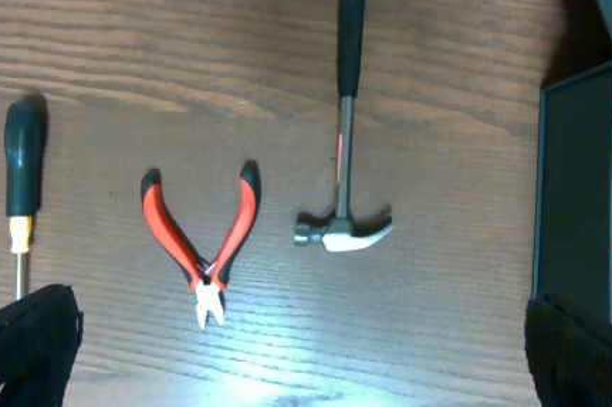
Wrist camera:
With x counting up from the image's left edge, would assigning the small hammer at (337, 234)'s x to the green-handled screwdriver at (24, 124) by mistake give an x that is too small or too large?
too large

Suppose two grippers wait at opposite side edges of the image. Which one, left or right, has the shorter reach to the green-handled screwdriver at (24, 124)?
left

